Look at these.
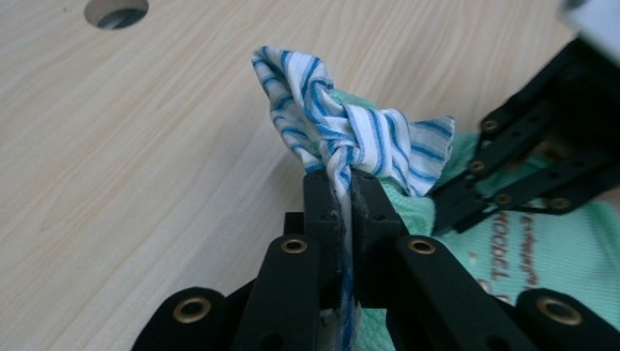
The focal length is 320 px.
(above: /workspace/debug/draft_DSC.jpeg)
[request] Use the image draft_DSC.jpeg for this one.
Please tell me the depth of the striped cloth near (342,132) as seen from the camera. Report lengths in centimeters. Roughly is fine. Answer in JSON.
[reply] {"value_cm": 11}
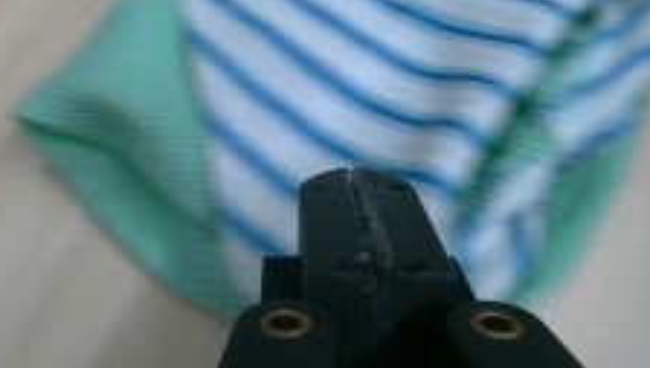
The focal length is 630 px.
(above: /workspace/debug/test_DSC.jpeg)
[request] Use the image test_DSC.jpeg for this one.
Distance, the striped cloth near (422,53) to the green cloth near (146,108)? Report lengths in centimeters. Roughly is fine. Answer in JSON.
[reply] {"value_cm": 7}
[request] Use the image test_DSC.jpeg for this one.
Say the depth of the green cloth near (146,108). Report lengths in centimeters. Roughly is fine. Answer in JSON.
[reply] {"value_cm": 14}
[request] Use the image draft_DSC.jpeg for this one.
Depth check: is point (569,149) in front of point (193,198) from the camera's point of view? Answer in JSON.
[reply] {"value": true}
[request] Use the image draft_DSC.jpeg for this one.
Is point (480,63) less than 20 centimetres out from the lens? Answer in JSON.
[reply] {"value": false}
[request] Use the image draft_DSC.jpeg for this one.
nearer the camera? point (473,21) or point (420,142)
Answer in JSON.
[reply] {"value": "point (420,142)"}
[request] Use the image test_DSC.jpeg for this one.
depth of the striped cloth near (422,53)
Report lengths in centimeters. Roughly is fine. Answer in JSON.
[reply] {"value_cm": 16}
